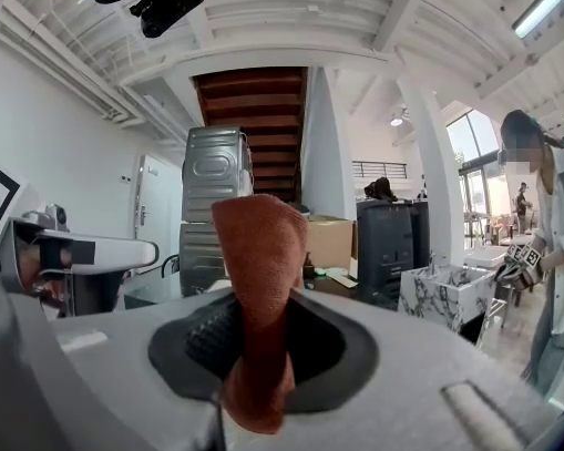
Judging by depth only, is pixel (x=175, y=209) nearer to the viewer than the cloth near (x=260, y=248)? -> nope
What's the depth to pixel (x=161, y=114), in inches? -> 63.4 in
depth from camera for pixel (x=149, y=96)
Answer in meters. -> 1.230 m
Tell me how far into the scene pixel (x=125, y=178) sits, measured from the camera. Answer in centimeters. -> 180.9 cm
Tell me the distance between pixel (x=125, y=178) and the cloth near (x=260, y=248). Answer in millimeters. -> 2947 mm
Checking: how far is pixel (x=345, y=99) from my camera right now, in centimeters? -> 238.0 cm
